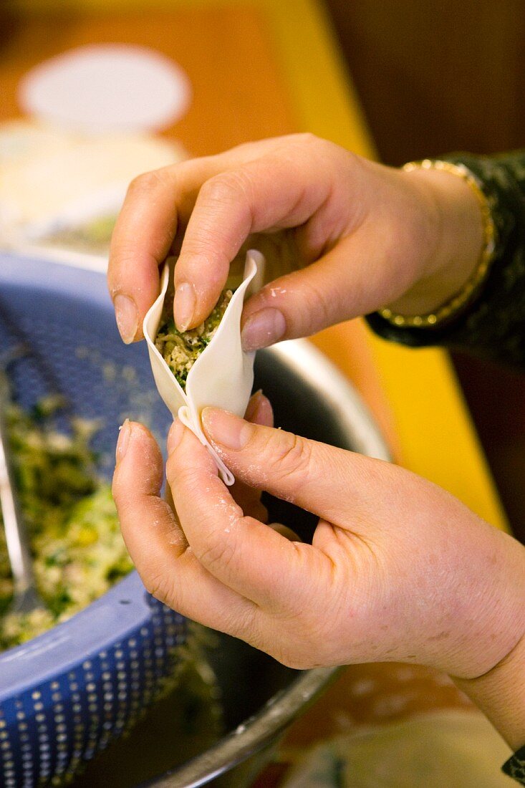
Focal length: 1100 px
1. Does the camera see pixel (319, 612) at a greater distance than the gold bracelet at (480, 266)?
no
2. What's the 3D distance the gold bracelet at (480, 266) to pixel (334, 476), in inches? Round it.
around 6 inches
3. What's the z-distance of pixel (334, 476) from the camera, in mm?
around 283 millimeters
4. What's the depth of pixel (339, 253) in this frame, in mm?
around 349 millimeters
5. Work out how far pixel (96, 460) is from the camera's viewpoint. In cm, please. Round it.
around 44 centimeters
